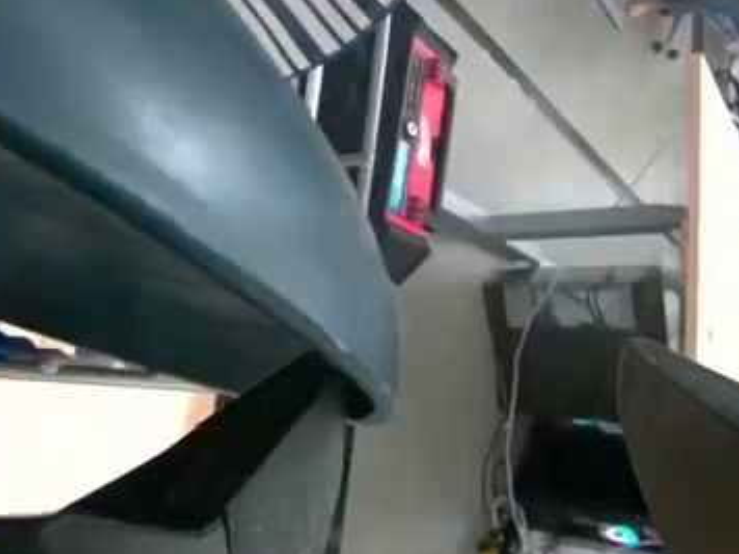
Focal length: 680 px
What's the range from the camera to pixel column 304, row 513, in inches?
3 in.

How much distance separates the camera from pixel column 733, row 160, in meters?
1.78 m.

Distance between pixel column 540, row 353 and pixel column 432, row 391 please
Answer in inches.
17 in.

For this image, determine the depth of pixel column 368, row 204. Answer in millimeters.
1234 mm.

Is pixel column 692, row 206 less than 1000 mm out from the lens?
Nope.

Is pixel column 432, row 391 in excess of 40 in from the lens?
Yep.

